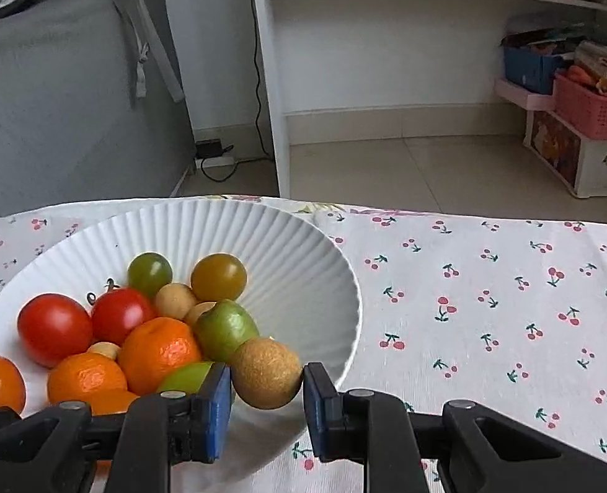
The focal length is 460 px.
In camera coordinates, the point at column 172, row 163 has a depth of 100.9 centimeters.
Of the point at column 274, row 248 and the point at column 108, row 383, the more remote from the camera is the point at column 274, row 248.
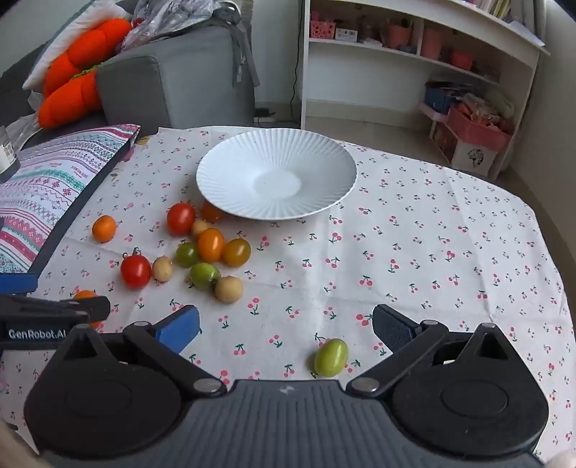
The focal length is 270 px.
In camera coordinates, the point at column 460, row 313 has a depth of 28.0 centimeters.
Of the point at column 492, row 251 and the point at column 232, row 373, the more remote from the camera is the point at column 492, row 251.
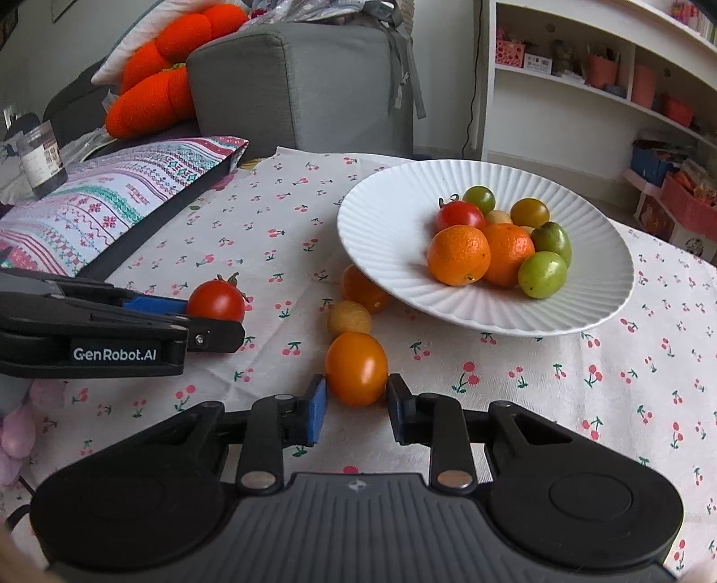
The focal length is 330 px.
In camera coordinates, the point at column 305, row 55 has a depth of 35.4 centimeters.
Of the point at column 182, row 92 and the point at column 116, row 385, the more remote from the camera is the point at column 182, row 92.
